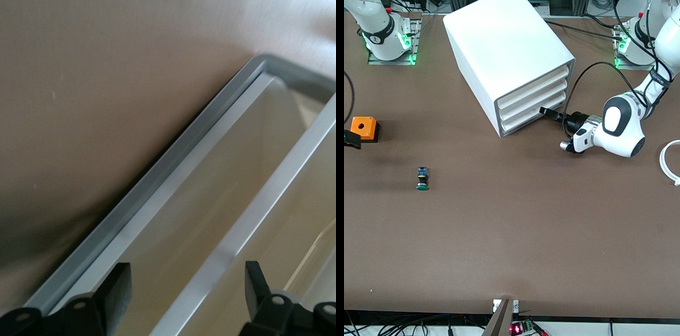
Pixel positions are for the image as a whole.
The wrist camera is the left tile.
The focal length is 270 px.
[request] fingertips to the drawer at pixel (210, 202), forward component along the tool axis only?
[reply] 77 millimeters more.
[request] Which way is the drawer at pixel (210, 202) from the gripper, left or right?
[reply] Hmm, right.
